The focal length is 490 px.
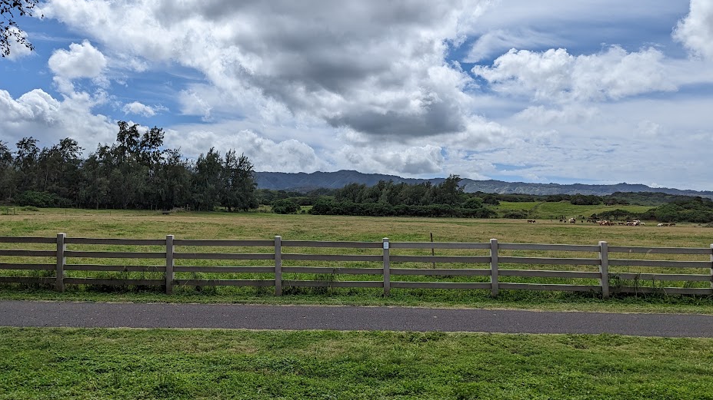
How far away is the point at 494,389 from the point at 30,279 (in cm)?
1041

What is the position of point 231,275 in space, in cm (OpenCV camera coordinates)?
(-335, 203, 1304)

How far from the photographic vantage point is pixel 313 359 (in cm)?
608

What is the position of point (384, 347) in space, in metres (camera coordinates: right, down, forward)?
(0.38, 2.04, 6.70)

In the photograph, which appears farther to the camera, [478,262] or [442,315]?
[478,262]

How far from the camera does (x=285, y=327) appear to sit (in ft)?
25.6

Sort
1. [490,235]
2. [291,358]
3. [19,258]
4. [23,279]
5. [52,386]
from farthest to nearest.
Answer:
1. [490,235]
2. [19,258]
3. [23,279]
4. [291,358]
5. [52,386]

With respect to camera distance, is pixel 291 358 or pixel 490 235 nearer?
pixel 291 358

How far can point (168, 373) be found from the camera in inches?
217

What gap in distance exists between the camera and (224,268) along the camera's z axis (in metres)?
10.9

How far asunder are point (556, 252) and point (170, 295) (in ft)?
66.4

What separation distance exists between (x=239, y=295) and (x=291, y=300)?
1292 millimetres

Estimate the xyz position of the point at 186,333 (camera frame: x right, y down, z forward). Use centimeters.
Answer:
(-253, 200, 722)

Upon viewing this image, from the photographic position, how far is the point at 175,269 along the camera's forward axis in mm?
10769

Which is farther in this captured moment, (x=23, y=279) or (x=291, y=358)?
(x=23, y=279)

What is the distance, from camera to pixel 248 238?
33.0 metres

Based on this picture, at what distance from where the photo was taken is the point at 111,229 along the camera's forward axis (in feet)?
118

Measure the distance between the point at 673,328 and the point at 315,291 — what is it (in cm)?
683

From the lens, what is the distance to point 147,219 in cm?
5434

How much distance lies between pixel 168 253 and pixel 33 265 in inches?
121

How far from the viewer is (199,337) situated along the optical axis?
7018mm

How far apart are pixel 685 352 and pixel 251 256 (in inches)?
335

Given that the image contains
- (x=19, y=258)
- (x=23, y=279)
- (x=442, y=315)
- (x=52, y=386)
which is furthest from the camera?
(x=19, y=258)
